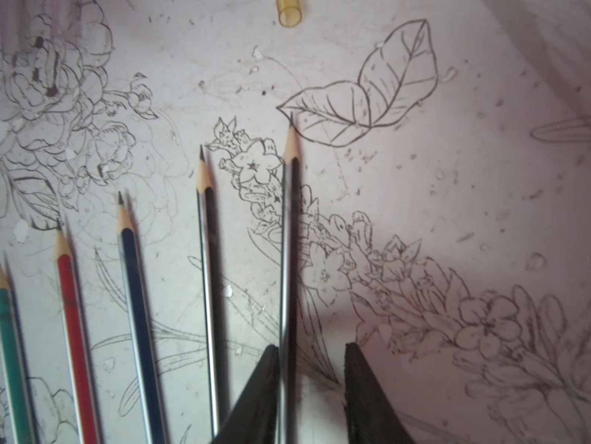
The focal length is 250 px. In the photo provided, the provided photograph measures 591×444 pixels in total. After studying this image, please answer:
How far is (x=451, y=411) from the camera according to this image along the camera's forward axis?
91 mm

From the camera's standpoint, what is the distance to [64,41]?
14.3 cm

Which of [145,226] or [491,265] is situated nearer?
[491,265]

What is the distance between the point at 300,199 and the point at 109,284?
0.107 m

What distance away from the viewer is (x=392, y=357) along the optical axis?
0.096 meters

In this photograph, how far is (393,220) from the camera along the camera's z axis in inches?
3.80

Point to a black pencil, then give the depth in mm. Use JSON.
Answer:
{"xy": [286, 250], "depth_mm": 107}

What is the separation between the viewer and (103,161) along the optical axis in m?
0.135

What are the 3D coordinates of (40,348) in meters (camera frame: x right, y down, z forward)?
(-0.139, 0.064, 0.146)

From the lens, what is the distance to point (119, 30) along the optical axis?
133mm

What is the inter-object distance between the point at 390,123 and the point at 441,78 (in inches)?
0.94

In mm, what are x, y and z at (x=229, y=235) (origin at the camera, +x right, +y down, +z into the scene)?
(-29, 6, 115)

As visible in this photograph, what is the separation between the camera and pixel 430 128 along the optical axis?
0.093m

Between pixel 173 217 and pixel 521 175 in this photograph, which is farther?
pixel 173 217

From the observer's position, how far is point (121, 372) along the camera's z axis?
0.430 feet

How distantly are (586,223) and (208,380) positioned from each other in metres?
0.158

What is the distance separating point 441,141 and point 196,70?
0.114 m

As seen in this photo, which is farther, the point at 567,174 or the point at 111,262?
the point at 111,262
